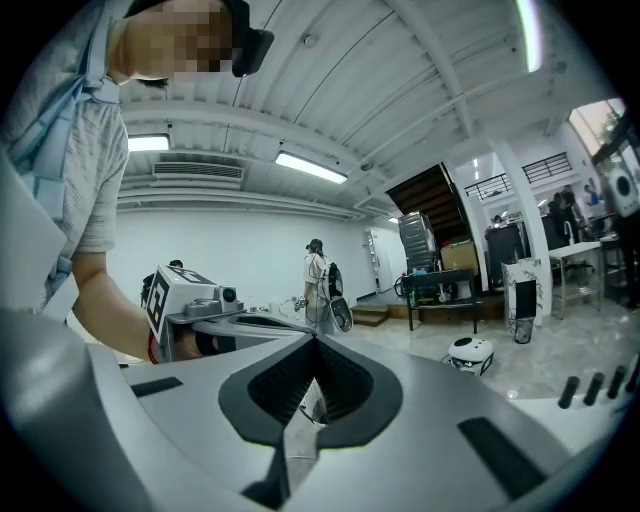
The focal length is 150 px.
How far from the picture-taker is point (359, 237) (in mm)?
4422

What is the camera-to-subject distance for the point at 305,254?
3223mm

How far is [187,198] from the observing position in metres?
1.83

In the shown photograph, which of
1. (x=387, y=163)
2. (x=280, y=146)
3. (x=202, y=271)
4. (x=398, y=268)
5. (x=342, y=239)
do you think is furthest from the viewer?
(x=398, y=268)

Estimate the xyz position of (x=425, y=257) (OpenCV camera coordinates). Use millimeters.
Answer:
(2065, -47, 2477)

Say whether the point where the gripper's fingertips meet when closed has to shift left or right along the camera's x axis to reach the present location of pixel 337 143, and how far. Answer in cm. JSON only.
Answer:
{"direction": "right", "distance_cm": 32.4}

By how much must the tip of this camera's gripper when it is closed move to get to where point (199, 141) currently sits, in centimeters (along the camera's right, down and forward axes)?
(-147.3, -156.4, 122.5)

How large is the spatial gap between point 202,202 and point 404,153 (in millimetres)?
3687

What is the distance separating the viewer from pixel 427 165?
2112 mm

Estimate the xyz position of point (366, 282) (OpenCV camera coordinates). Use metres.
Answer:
(1.475, 0.658, 4.242)

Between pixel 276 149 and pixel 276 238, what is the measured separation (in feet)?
5.23

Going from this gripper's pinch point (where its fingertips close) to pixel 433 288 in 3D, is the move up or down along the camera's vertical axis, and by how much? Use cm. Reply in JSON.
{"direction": "down", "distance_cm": 47.8}

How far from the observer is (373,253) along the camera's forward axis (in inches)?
180.99

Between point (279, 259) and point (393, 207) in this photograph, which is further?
point (393, 207)

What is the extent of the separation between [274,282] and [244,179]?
1.94m

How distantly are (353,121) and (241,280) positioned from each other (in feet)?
9.57

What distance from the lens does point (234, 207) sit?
246.6cm

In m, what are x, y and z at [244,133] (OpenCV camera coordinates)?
(-0.893, -1.588, 1.458)

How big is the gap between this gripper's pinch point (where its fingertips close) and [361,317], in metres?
3.31

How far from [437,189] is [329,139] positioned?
104.38 inches

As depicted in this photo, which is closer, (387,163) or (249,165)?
(249,165)

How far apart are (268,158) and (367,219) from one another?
3803 mm

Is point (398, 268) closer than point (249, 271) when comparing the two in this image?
No

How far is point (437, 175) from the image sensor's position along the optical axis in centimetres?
240.8

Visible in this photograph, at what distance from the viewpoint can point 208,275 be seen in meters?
2.12

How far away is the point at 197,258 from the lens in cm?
206.6

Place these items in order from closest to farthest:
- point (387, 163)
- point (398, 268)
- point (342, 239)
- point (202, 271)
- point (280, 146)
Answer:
point (280, 146)
point (202, 271)
point (387, 163)
point (342, 239)
point (398, 268)
